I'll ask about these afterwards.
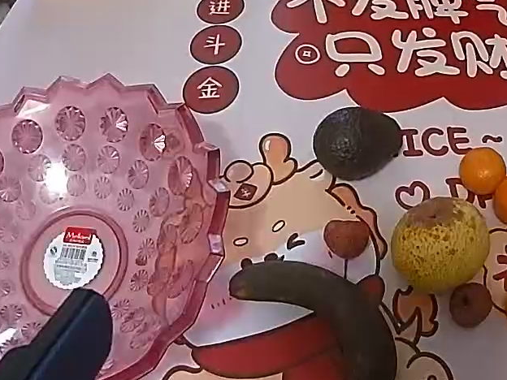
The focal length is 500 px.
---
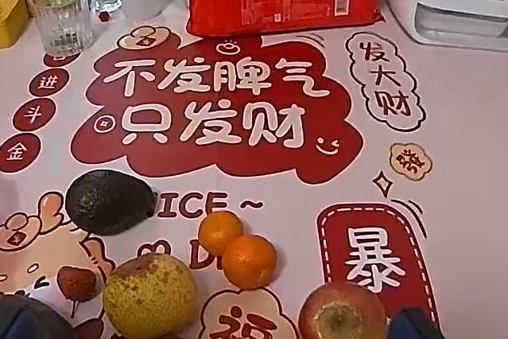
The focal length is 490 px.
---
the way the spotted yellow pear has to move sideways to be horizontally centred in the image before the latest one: left.
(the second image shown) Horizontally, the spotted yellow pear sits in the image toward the left.
